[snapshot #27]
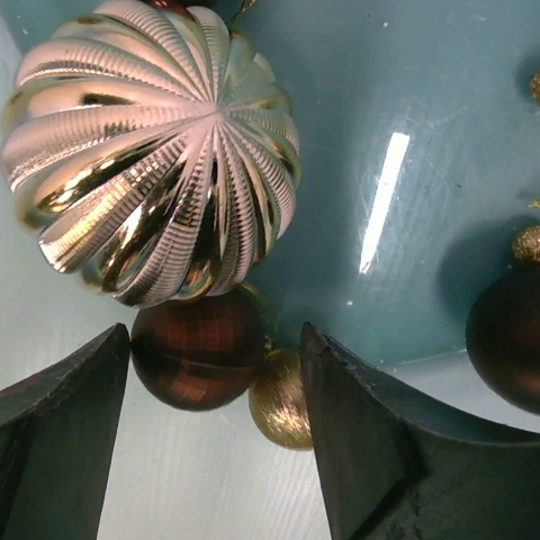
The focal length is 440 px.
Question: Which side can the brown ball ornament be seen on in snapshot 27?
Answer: Right.

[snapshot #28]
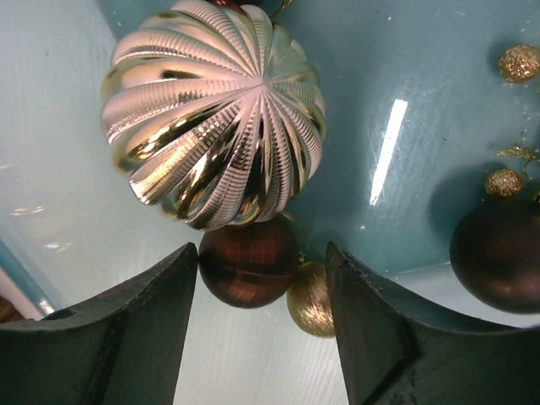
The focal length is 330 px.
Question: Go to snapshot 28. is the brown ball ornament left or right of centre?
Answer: Right.

